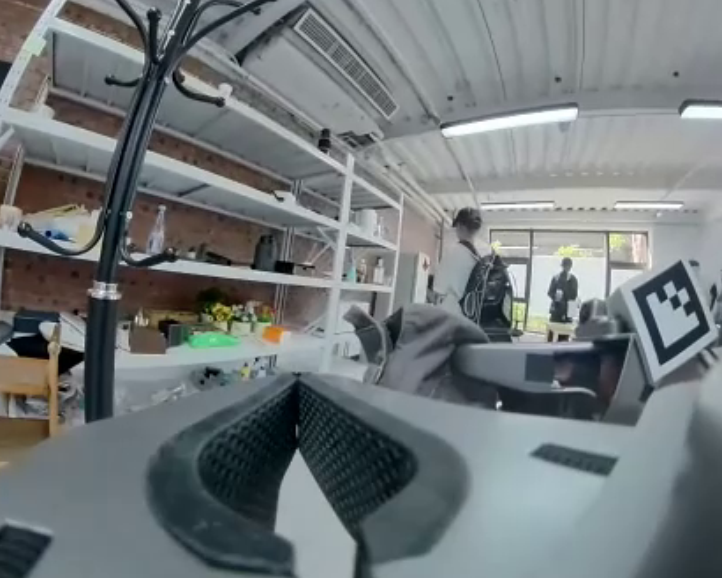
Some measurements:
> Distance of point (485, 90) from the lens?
about 204.1 cm
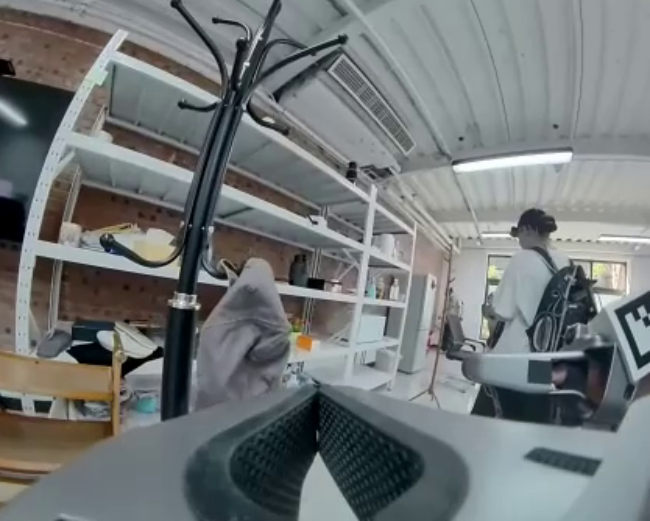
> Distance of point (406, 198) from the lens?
about 335.3 cm
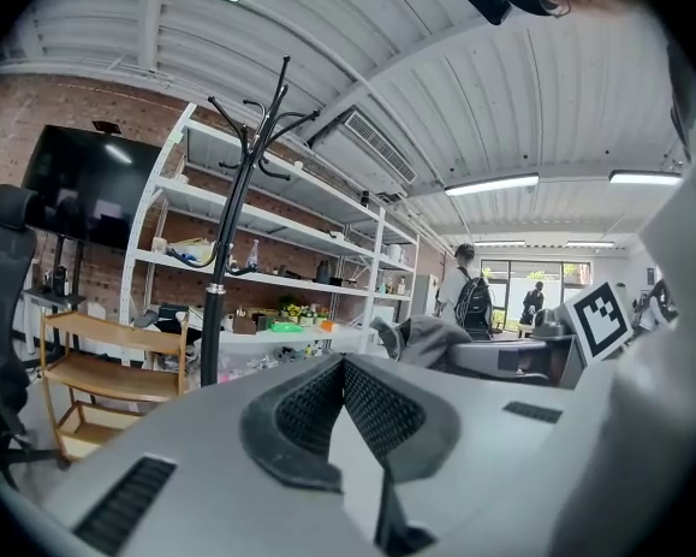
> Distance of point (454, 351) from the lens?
about 17.6 cm
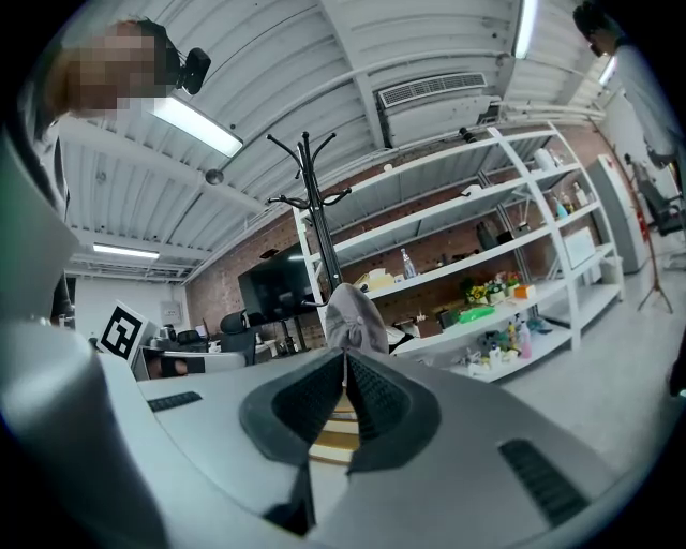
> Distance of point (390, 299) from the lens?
about 167.0 cm
